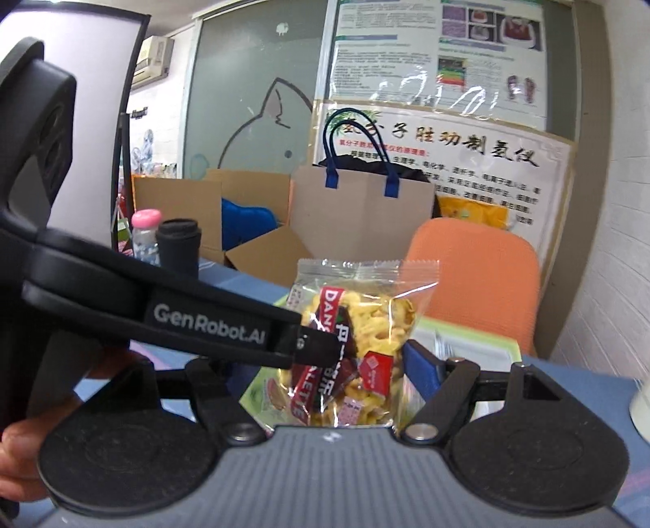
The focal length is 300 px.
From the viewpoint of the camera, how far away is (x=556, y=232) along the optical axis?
84.1 centimetres

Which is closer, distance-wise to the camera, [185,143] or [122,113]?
[122,113]

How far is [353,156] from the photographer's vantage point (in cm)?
106.3

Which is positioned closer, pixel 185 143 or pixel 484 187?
pixel 484 187

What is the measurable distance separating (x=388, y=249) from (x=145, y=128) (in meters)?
1.874

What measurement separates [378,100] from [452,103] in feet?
0.874

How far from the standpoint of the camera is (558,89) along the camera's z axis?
67.0cm

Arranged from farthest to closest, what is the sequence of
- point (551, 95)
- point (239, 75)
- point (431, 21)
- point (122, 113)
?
point (239, 75) > point (431, 21) > point (551, 95) > point (122, 113)

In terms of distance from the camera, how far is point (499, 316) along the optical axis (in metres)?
0.650

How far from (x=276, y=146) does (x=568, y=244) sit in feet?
4.018

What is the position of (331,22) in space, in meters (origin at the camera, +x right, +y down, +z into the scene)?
(-0.014, -1.001, 0.920)

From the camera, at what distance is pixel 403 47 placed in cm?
85.9

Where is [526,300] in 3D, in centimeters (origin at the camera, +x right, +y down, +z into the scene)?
(46.2, 6.9, 62.8)

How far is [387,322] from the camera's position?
0.138m

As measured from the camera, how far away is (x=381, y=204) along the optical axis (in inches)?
33.16

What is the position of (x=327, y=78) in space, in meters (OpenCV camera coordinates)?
(-0.029, -0.750, 1.015)

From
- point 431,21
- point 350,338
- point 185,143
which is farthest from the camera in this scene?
point 185,143

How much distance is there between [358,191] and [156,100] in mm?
1652

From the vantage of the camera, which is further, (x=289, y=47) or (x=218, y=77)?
(x=218, y=77)

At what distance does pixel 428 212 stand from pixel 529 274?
0.327 metres

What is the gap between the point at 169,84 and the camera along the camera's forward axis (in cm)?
142.0

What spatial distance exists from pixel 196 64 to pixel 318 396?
72.95 inches

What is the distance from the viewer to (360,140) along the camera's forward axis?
104.0 cm
